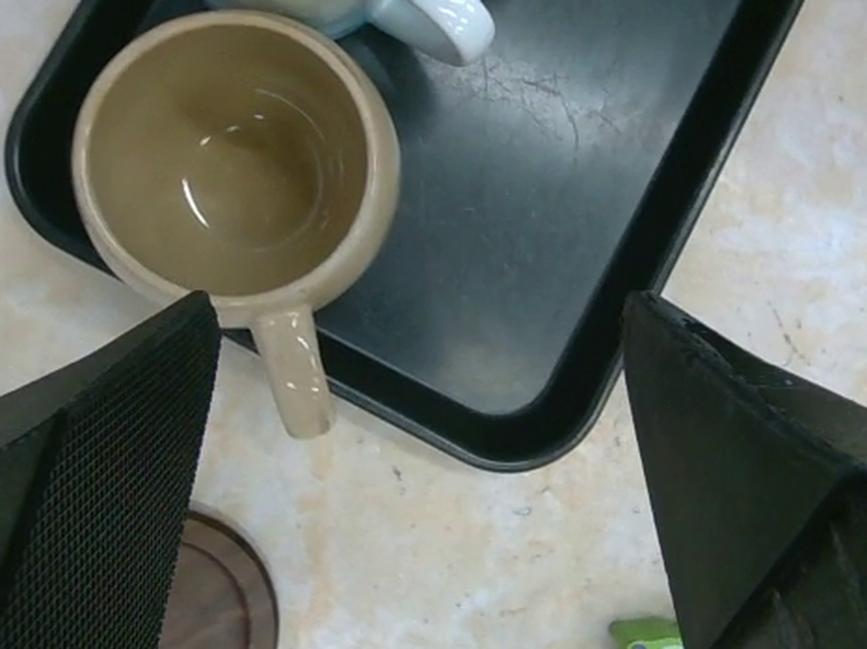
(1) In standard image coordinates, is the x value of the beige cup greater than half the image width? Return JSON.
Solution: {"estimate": "no"}
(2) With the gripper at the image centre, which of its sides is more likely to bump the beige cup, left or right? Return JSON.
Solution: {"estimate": "left"}
